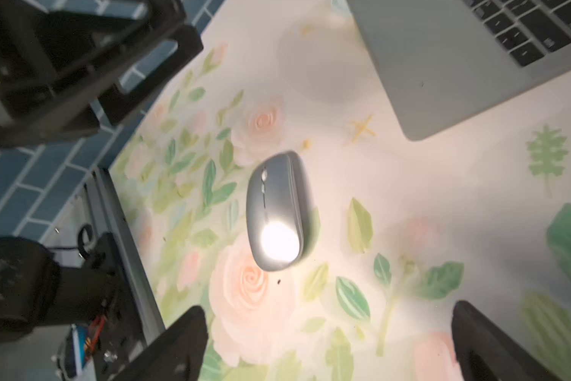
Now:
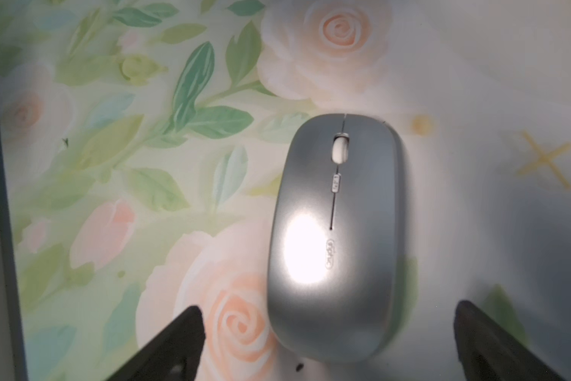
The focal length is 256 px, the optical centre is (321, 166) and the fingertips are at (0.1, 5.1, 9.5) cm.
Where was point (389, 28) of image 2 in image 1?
[284, 106]
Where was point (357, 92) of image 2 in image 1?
[277, 144]
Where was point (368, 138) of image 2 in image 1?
[276, 162]
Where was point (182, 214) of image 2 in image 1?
[217, 243]
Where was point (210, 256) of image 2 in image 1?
[232, 254]
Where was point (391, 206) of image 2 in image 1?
[289, 186]
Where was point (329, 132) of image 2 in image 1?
[260, 170]
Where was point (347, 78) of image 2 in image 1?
[272, 140]
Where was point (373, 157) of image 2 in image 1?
[280, 169]
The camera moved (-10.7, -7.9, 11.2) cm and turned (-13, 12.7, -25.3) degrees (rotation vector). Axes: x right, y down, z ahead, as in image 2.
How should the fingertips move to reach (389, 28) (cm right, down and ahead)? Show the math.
In image 1: (284, 106)
Lens distortion: small
Corrected for the turn = (284, 106) rotated by (13, -12.7, 25.3) degrees = (267, 12)
Parallax in x = 267 - 389 = -122 px
Pixels from centre = 267 - 321 = -54 px
Depth = (focal length * move right - pixels from centre * move ahead) / parallax = (256 * (-10.7) - (-54) * 11.2) / (-122) = (-2739.2 - (-604.8)) / (-122) = -2134.4 / (-122) = 17.5 cm
Right of the camera ~ 4.6 cm
Down from the camera ~ -8.8 cm
From the fingertips = (right, down, depth) - fingertips = (4.6, -8.8, 17.5) - (0.1, 5.1, 9.5) = (4.5, -13.9, 8.0) cm
Between the fingers? no
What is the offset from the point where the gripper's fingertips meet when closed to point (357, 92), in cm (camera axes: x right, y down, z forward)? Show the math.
In image 1: (277, 144)
Lens distortion: small
Corrected for the turn = (277, 144) rotated by (13, -12.7, 25.3) degrees = (242, 49)
Parallax in x = 242 - 357 = -115 px
Pixels from centre = 242 - 321 = -79 px
Depth = (focal length * move right - pixels from centre * move ahead) / parallax = (256 * (-10.7) - (-79) * 11.2) / (-115) = (-2739.2 - (-884.8)) / (-115) = -1854.4 / (-115) = 16.1 cm
Right of the camera ~ 2.3 cm
Down from the camera ~ -4.4 cm
From the fingertips = (right, down, depth) - fingertips = (2.3, -4.4, 16.1) - (0.1, 5.1, 9.5) = (2.2, -9.5, 6.6) cm
Between the fingers? no
